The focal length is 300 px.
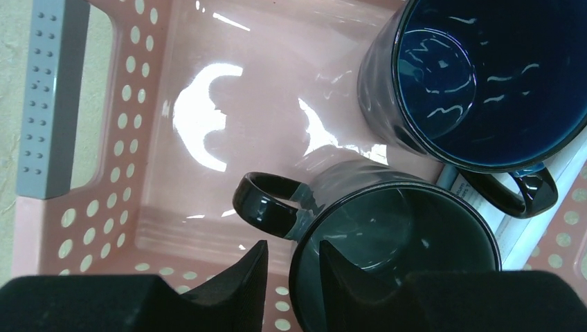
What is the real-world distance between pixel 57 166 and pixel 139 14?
85 millimetres

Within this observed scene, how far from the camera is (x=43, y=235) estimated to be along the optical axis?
12.0cm

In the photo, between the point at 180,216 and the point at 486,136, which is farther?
the point at 180,216

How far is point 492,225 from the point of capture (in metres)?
0.187

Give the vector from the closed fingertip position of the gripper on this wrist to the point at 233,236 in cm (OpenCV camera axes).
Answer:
(-4.3, 1.0, 6.3)

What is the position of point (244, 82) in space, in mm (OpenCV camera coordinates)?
(-35, -56, 194)

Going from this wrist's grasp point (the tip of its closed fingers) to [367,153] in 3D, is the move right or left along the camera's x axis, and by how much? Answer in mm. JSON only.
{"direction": "right", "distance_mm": 50}

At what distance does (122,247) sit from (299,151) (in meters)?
0.128

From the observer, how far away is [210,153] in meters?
0.200

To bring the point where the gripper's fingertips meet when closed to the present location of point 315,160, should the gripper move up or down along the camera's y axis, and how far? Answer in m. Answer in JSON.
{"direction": "up", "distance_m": 0.043}

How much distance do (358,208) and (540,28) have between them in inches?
5.20

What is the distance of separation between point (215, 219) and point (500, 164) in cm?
16.8

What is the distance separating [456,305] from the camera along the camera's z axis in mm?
32

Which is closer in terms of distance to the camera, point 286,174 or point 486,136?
point 486,136

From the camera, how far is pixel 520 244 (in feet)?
0.607

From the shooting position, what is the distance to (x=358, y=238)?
0.206m

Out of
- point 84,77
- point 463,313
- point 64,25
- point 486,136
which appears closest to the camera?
point 463,313

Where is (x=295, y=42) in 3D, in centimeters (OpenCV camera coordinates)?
(-0.2, -8.2, 19.2)

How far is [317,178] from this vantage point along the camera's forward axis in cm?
19.9

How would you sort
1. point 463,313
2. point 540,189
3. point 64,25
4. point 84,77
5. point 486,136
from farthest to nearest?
point 84,77 → point 486,136 → point 540,189 → point 64,25 → point 463,313

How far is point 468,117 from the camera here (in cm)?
18.8

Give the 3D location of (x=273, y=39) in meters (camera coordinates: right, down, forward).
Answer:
(-0.016, -0.083, 0.191)

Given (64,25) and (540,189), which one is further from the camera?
(540,189)

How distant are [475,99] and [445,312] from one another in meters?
0.193

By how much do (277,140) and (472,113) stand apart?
0.408ft

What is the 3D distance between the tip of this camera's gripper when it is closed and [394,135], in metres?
0.073

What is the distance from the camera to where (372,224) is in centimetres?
20.4
